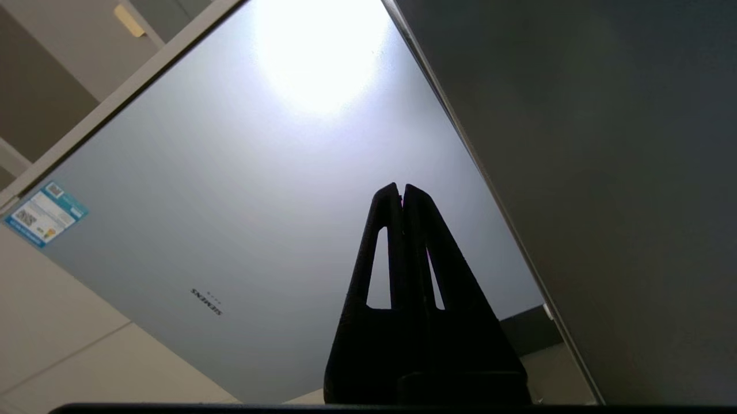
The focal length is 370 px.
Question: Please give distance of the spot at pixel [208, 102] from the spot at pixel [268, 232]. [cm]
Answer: approx. 21.1 cm

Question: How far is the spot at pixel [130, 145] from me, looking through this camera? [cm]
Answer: approx. 52.2 cm

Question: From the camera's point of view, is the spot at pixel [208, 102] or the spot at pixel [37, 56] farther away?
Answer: the spot at pixel [37, 56]

